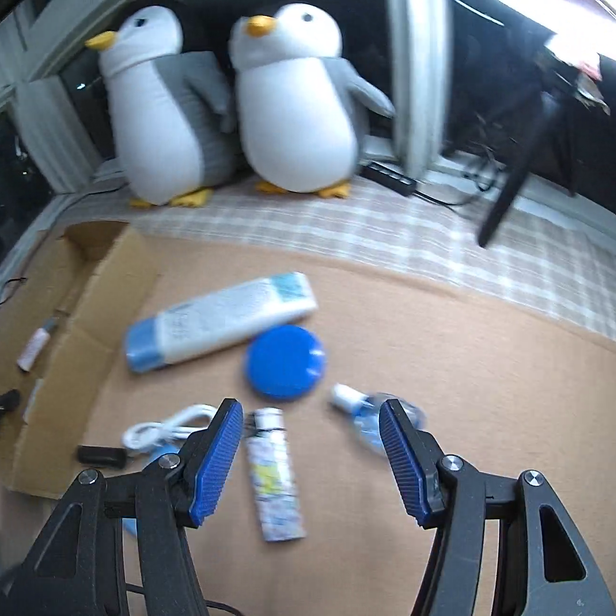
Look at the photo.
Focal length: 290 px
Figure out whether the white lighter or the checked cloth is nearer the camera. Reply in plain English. Depth-wise, of the checked cloth and the white lighter, the nearer is the white lighter.
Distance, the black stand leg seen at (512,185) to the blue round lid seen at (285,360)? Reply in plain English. The actual distance between the black stand leg and the blue round lid is close to 23.2 cm.
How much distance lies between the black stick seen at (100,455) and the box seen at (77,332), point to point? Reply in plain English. The straight-line distance between the black stick and the box is 9.6 cm.
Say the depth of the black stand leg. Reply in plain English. The photo places the black stand leg at a depth of 17.8 cm.
